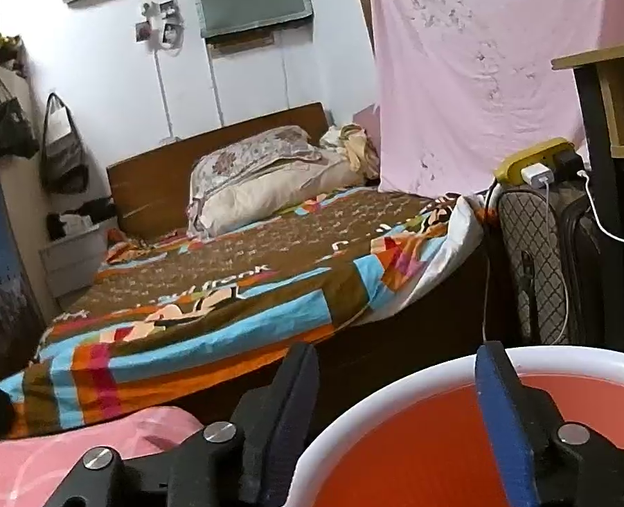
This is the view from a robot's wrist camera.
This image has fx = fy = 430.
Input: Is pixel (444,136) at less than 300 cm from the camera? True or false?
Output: true
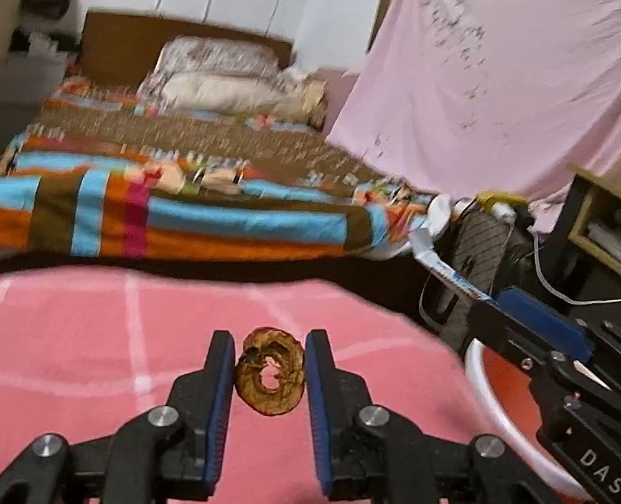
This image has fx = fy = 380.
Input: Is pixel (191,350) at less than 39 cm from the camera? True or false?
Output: true
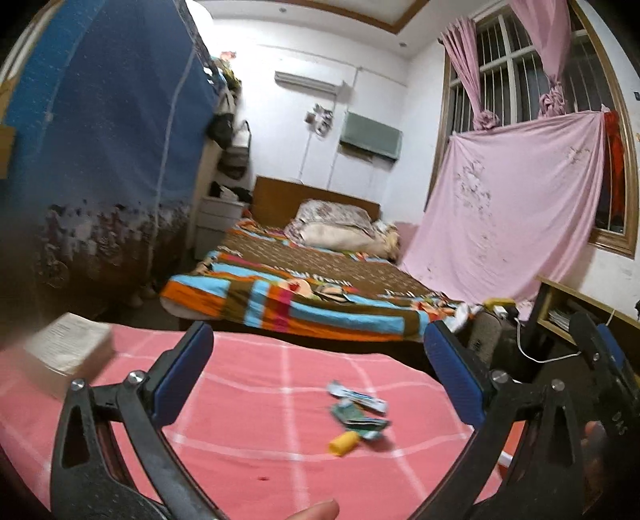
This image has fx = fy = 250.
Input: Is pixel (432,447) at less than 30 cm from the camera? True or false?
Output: true
